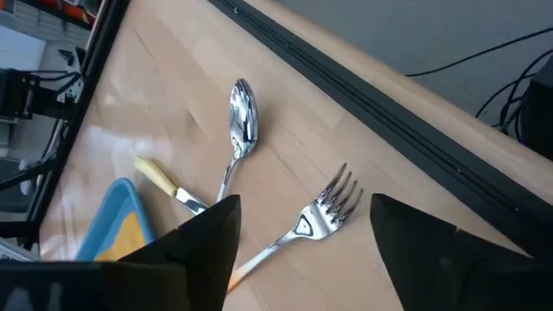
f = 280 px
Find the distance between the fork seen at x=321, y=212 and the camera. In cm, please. around 18.9 cm
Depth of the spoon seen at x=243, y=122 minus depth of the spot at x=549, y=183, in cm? around 11.7 cm
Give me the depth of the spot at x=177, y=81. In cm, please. around 35.4 cm
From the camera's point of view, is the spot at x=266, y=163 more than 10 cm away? yes
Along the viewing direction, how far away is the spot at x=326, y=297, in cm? around 18.3 cm
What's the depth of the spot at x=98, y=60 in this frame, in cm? around 55.3 cm
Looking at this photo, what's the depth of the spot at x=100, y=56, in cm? around 55.2 cm
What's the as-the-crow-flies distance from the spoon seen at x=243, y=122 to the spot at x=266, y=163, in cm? around 4.0 cm
